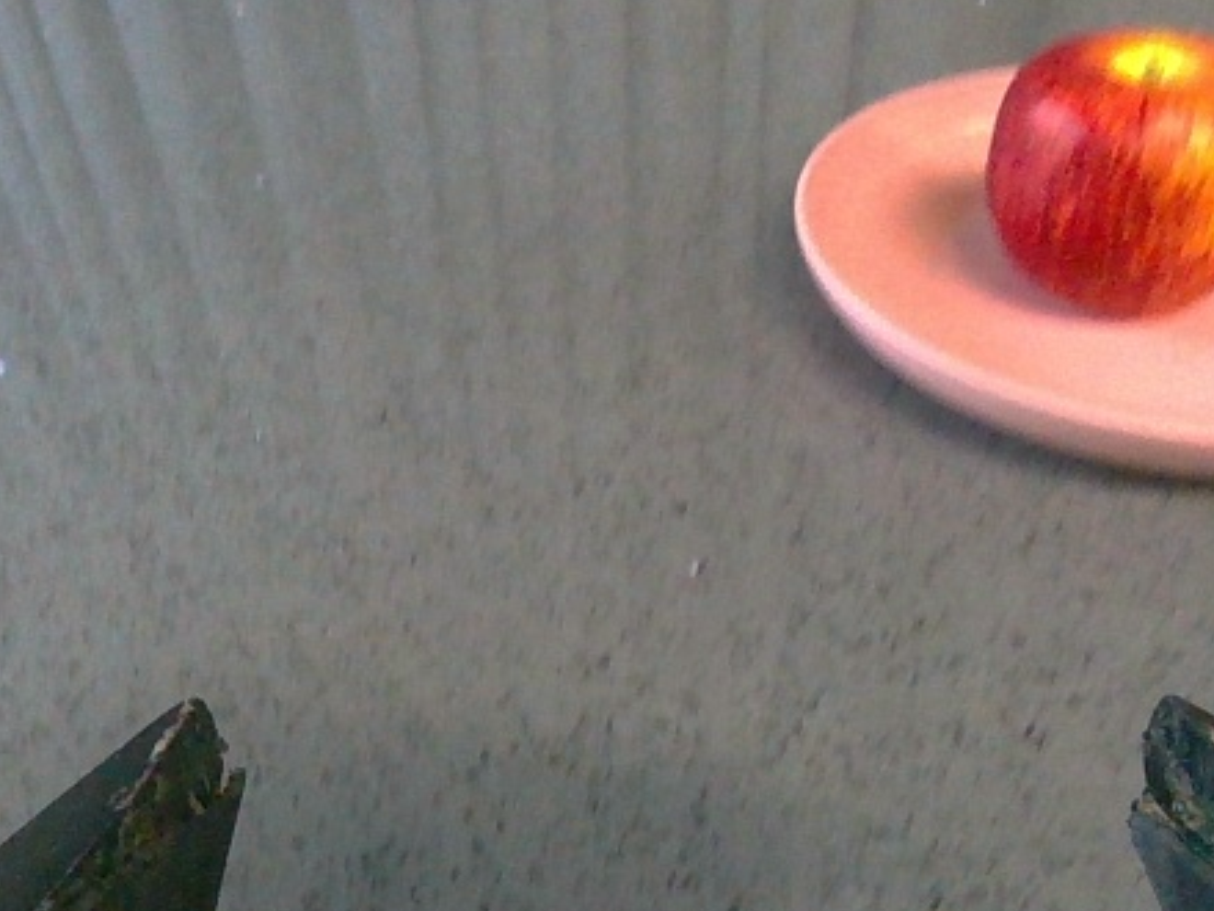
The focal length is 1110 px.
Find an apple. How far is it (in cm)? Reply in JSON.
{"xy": [1138, 167], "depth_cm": 26.2}
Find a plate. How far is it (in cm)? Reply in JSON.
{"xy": [925, 302], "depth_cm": 31.2}
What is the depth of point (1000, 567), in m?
0.242
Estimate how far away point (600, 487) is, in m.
0.272
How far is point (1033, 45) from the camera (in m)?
0.470
